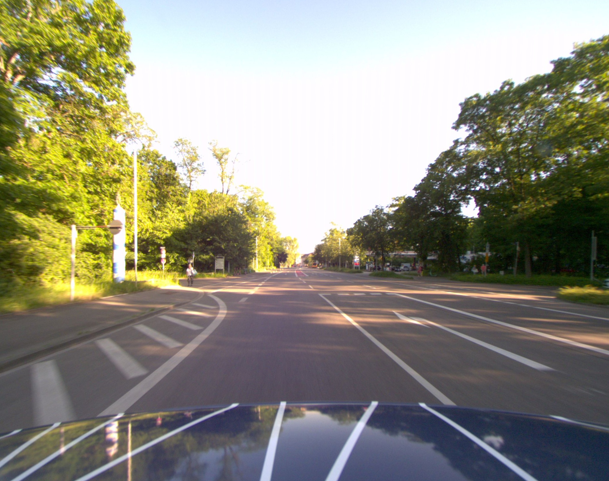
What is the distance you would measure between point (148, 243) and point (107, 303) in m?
27.5

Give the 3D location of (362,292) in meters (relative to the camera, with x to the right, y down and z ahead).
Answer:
(3.28, 3.06, 15.79)

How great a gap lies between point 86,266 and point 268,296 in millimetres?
10853

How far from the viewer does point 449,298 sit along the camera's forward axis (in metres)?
13.6

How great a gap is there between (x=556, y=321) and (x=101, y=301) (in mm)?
16189

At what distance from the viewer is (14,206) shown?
8.95 metres

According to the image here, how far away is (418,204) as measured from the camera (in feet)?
130

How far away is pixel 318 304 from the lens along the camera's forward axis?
11.1 metres

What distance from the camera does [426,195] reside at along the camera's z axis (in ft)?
121

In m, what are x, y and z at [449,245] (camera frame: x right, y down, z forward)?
(19.20, 0.84, 38.00)

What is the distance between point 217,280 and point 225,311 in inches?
720

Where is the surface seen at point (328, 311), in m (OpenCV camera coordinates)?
(0.80, 2.50, 9.31)

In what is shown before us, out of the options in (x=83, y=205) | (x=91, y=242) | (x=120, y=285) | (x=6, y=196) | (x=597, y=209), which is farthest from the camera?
(x=597, y=209)

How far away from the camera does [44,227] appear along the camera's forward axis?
12639 millimetres

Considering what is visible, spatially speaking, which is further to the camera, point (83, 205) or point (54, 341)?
point (83, 205)

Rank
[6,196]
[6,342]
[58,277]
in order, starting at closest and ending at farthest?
1. [6,342]
2. [6,196]
3. [58,277]

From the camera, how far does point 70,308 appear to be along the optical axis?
9.07 meters

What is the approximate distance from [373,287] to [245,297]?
9.41 metres

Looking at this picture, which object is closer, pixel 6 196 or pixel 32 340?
pixel 32 340

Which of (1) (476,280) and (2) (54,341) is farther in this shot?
(1) (476,280)

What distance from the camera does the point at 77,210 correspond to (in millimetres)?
15140

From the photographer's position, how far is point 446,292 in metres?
17.0

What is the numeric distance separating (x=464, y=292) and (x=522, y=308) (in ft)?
22.1
